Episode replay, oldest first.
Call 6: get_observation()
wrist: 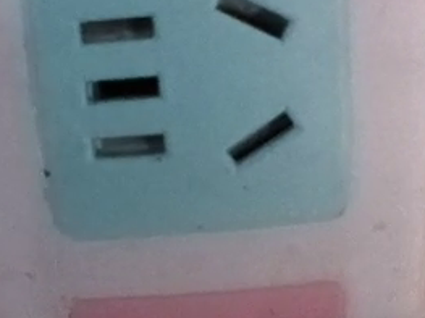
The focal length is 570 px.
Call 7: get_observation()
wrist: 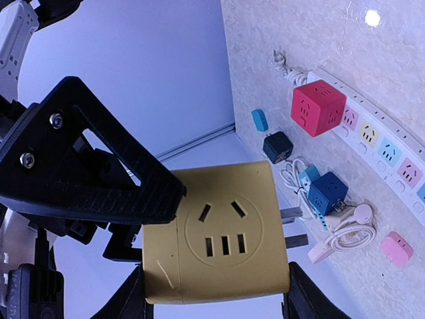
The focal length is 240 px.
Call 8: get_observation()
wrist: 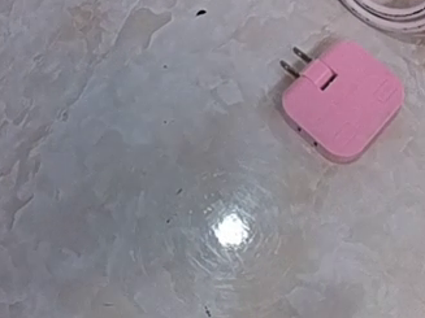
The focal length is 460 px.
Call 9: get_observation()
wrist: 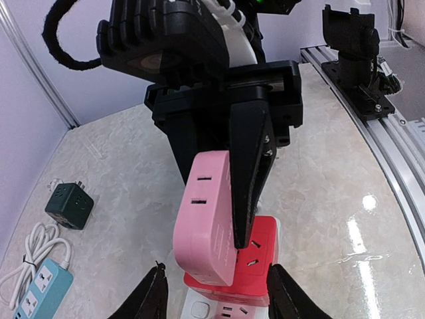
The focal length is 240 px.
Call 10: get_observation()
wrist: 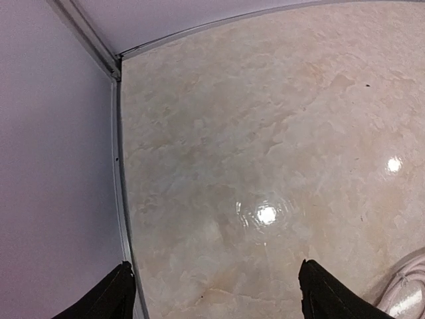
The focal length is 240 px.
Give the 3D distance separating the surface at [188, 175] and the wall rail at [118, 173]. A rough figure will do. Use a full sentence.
The straight-line distance between the surface at [188, 175] and the wall rail at [118, 173] is 13 cm.
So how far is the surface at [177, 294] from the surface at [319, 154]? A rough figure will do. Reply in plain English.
Straight-line distance, the surface at [177, 294] to the surface at [319, 154]: 24 cm.
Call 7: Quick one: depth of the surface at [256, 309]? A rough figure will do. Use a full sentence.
The camera sees the surface at [256, 309] at a depth of 59 cm.
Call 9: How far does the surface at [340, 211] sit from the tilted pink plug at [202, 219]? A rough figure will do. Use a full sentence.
Between the tilted pink plug at [202, 219] and the surface at [340, 211], the distance is 21 cm.
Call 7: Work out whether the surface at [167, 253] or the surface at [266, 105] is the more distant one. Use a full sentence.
Measured from the camera, the farther of the surface at [167, 253] and the surface at [266, 105] is the surface at [266, 105].
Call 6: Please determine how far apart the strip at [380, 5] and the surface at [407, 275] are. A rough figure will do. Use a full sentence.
The strip at [380, 5] and the surface at [407, 275] sit about 3 cm from each other.
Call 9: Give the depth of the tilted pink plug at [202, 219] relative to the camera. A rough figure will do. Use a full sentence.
The range from the camera to the tilted pink plug at [202, 219] is 9 cm.
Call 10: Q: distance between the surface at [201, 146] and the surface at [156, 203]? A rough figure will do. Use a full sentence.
A straight line from the surface at [201, 146] to the surface at [156, 203] would be 9 cm long.
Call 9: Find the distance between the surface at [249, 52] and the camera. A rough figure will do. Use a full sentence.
Measured from the camera, the surface at [249, 52] is 13 cm away.
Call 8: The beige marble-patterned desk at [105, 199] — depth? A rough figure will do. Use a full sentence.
From where the picture was taken, the beige marble-patterned desk at [105, 199] is about 28 cm away.
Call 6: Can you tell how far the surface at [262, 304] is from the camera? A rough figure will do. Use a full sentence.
From the lens, the surface at [262, 304] is about 6 cm away.
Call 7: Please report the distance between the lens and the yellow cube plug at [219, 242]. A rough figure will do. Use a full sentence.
The yellow cube plug at [219, 242] sits 9 cm from the camera.
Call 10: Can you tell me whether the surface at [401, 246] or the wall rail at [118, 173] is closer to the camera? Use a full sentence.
Comparing the surface at [401, 246] and the wall rail at [118, 173], the smaller distance from the camera belongs to the surface at [401, 246].
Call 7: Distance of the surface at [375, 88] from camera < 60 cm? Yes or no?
Yes.
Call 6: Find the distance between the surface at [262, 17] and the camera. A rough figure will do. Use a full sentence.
Along the camera's viewing axis, the surface at [262, 17] is 5 cm out.
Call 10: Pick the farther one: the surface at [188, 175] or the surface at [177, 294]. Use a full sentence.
Of the surface at [188, 175] and the surface at [177, 294], the one with the larger depth is the surface at [188, 175].
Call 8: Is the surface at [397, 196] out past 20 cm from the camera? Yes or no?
Yes.
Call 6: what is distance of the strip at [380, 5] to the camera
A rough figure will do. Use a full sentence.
The camera sees the strip at [380, 5] at a depth of 5 cm.
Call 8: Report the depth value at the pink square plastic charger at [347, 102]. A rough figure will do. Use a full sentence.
The z-distance from the camera to the pink square plastic charger at [347, 102] is 26 cm.
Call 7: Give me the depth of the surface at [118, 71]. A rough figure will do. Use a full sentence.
The z-distance from the camera to the surface at [118, 71] is 67 cm.
